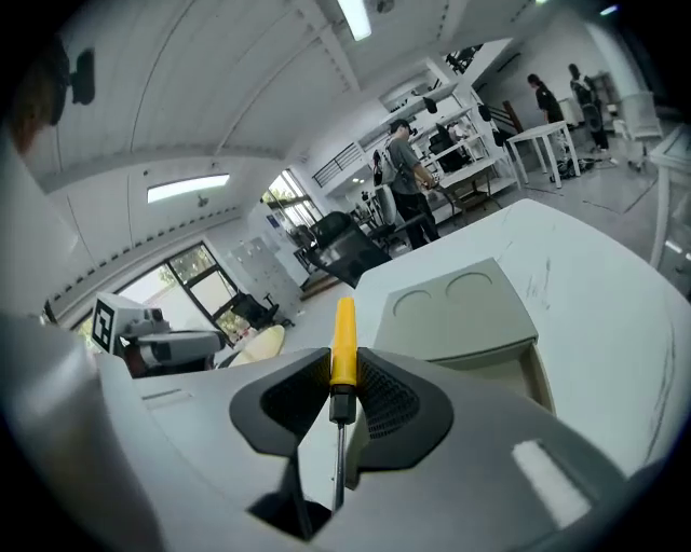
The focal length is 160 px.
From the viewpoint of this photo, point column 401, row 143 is 4 feet away.
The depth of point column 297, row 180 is 17 feet.
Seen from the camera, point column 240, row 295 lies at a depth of 9 feet.
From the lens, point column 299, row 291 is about 13 feet away.
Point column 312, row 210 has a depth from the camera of 17 feet.
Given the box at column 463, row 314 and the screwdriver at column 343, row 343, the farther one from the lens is the box.
